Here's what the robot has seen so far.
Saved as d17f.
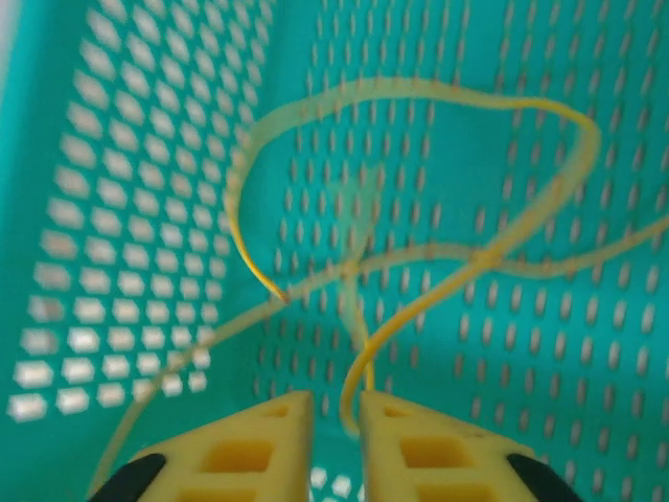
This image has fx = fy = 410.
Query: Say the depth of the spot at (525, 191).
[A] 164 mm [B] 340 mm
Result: A
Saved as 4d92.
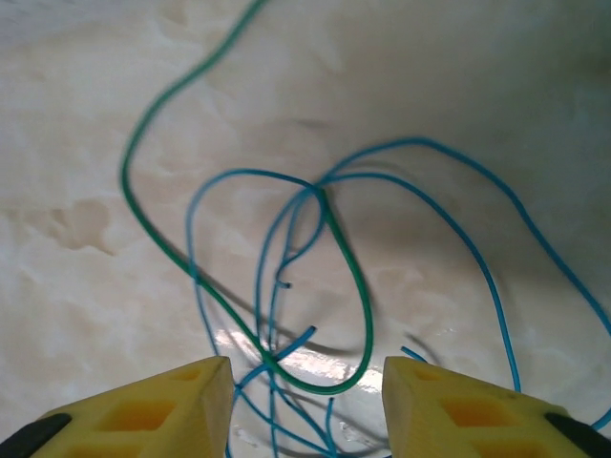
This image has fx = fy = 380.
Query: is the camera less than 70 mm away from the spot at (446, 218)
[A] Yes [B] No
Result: B
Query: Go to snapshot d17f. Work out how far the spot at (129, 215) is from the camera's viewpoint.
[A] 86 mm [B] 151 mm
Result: B
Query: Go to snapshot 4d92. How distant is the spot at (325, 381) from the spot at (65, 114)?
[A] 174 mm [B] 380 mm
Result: A
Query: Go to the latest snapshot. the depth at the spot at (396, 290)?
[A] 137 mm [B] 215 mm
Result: A
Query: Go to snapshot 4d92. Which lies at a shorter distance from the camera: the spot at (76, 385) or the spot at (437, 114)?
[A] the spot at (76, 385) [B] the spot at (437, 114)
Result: B
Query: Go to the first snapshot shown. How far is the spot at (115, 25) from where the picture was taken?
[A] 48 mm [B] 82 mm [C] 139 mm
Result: C
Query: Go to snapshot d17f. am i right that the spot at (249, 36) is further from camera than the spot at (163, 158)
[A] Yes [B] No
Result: A
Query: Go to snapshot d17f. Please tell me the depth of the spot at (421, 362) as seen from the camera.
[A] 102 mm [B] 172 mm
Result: B
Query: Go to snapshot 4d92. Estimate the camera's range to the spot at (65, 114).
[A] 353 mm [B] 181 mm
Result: B
